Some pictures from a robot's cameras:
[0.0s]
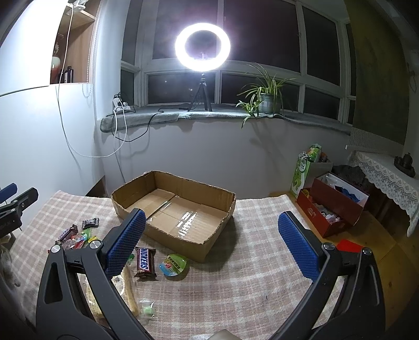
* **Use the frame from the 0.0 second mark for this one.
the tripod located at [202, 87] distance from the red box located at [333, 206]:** 84 centimeters
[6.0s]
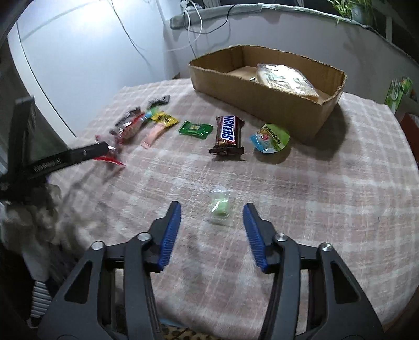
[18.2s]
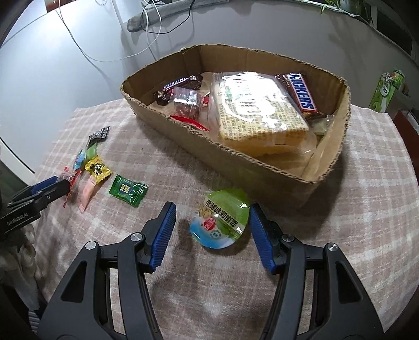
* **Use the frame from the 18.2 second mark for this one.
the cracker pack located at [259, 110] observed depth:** 13 centimeters
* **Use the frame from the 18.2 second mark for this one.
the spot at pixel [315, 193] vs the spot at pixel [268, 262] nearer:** the spot at pixel [268, 262]
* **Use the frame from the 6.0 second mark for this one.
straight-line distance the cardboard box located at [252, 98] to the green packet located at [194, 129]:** 9 centimeters
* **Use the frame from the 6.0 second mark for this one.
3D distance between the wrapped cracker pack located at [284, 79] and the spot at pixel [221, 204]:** 21 centimeters
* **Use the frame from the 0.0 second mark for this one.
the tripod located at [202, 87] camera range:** 72 centimeters
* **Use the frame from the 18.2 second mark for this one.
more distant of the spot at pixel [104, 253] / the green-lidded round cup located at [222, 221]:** the green-lidded round cup located at [222, 221]
